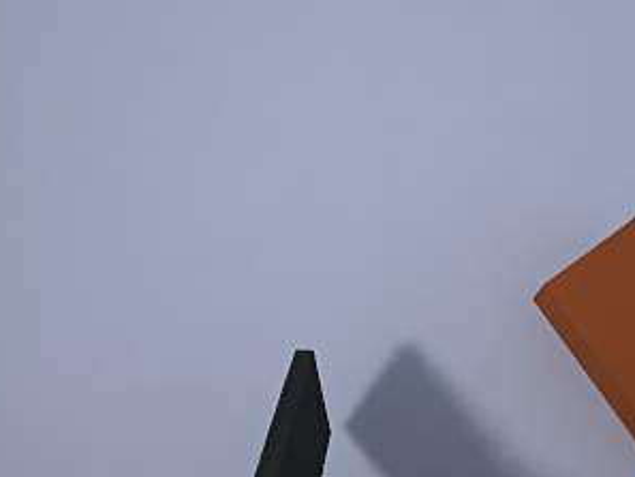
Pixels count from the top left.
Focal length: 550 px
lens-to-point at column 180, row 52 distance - 15.0 cm.
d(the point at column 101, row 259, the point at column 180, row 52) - 6.1 cm.
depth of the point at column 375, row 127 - 12.8 cm.
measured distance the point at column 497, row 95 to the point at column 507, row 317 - 5.4 cm.
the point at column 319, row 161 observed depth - 12.9 cm.
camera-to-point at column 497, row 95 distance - 12.4 cm.
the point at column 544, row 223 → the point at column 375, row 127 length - 4.6 cm.
